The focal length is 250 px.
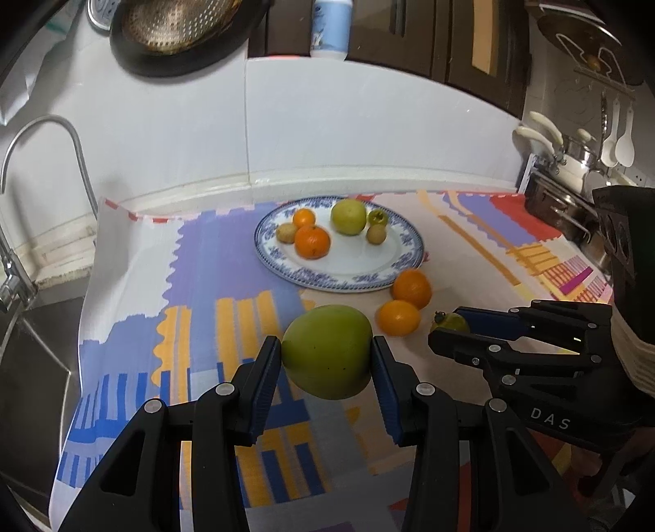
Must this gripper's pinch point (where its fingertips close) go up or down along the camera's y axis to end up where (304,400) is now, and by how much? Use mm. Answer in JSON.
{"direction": "down", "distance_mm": 55}

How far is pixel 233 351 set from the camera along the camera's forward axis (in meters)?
0.197

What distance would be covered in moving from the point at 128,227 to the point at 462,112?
63.1 centimetres

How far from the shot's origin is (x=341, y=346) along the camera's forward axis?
0.107m

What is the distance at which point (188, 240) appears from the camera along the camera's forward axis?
31.7 cm

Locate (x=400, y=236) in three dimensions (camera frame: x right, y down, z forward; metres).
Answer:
(0.104, -0.057, 0.331)

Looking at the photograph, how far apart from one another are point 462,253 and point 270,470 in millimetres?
350

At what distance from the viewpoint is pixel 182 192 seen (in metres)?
0.334

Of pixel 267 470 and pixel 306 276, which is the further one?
pixel 306 276

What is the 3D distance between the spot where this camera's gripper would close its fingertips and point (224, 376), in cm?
10.2

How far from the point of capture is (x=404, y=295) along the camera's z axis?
22.4 cm

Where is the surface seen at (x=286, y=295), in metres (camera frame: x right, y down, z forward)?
(-0.038, 0.017, 0.249)

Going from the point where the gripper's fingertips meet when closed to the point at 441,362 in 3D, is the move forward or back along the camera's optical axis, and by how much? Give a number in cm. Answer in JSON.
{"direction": "forward", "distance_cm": 6.4}

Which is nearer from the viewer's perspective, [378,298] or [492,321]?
[492,321]

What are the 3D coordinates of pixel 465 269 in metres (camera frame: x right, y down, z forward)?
(0.190, -0.012, 0.300)

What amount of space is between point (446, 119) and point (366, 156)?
195 mm

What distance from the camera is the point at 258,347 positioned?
0.661 ft

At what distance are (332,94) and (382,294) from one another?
1.001 feet

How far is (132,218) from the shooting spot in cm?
28.4

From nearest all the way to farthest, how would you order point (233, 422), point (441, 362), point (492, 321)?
point (233, 422), point (492, 321), point (441, 362)

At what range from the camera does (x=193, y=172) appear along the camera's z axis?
0.324 m

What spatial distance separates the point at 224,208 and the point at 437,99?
1.418ft

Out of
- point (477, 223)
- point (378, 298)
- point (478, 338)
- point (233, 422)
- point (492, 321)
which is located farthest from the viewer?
point (477, 223)

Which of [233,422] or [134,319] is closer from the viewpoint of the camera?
[233,422]

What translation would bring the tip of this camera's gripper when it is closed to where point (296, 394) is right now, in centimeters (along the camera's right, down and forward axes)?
(-2.1, 5.2, 4.2)

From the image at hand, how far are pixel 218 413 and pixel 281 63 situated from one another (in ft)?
1.297

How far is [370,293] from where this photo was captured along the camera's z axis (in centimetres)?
25.6
